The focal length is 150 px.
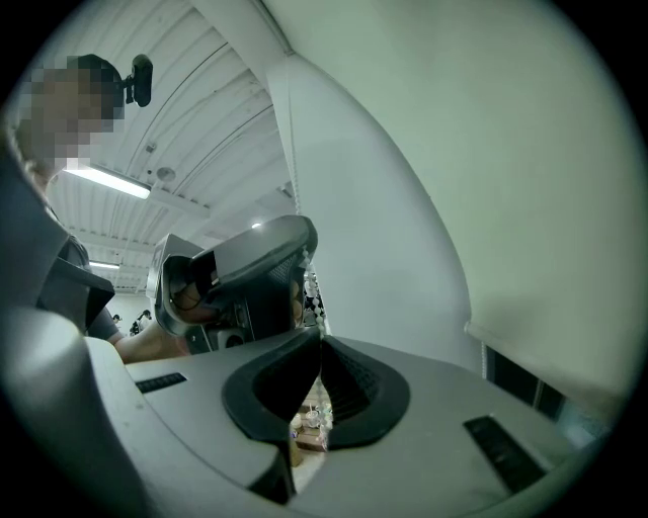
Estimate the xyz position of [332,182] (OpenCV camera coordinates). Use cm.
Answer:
(2.1, -14.1, 27.0)

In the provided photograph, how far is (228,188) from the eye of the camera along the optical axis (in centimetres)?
177.3

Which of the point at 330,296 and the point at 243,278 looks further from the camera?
the point at 330,296

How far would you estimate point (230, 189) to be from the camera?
1.806 metres

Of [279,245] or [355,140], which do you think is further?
[355,140]

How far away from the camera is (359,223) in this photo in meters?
0.249

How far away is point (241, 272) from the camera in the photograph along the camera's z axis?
102 millimetres

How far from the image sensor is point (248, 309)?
0.119 metres

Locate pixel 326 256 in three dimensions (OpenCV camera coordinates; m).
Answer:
(0.009, -0.001, 0.256)

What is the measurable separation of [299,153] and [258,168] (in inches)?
68.49

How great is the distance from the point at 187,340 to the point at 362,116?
47.8cm

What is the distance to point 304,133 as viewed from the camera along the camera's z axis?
0.315 metres

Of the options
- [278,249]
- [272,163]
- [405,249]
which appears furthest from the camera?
[272,163]

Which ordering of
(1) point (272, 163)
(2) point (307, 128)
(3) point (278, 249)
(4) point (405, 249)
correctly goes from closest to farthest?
(3) point (278, 249) → (4) point (405, 249) → (2) point (307, 128) → (1) point (272, 163)

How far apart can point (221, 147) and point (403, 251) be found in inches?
73.88

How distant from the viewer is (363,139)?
259 mm

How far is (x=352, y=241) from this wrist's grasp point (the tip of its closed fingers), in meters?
0.170

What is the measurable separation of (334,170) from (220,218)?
2.337 meters

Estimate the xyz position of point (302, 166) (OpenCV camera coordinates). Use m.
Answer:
(-0.041, -0.196, 0.300)

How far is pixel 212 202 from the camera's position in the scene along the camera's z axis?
189.4cm

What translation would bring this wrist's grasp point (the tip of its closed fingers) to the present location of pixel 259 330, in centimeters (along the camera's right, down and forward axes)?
(-4.7, 1.2, 1.6)

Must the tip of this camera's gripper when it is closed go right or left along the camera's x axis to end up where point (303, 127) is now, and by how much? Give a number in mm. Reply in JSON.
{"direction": "left", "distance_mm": 39}

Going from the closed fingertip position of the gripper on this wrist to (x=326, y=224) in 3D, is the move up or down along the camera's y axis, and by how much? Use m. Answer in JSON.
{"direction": "up", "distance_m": 0.111}

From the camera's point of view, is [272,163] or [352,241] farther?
[272,163]

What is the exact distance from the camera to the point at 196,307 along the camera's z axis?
117 millimetres

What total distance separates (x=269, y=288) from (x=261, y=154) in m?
1.905

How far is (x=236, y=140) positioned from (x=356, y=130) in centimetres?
159.3
